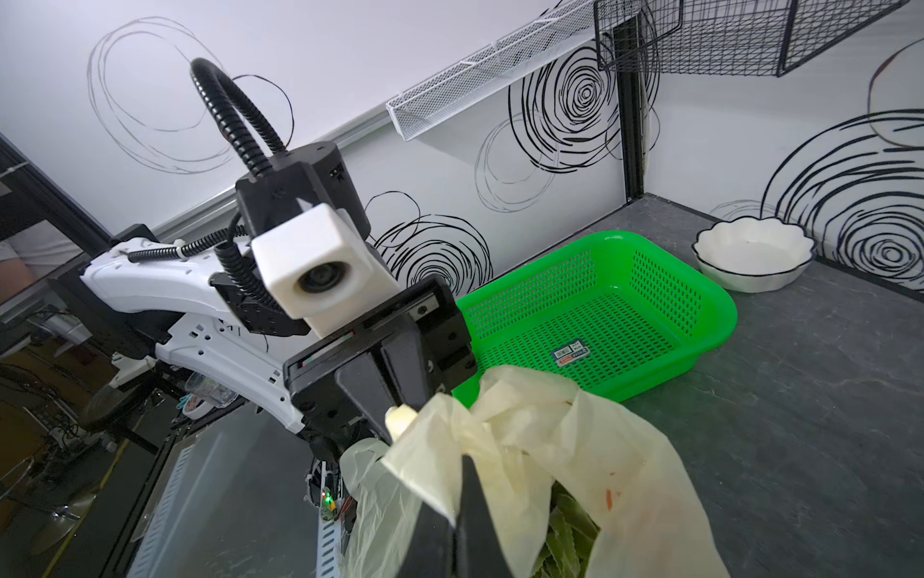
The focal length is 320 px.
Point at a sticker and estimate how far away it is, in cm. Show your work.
Pixel: (570, 349)
Edges: (554, 361), (586, 345)
Size in the image = sqrt((586 - 554)**2 + (361 - 345)**2) = 36 px
Real size ~ 5.8 cm
Distance from the camera = focal length * real size / size in the image = 320 * 5.8 / 36 = 51.6 cm
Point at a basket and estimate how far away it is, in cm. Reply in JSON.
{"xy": [710, 320], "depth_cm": 40.4}
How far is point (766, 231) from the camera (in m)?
0.52
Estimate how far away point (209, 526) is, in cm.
56.1
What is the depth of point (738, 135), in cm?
55.8
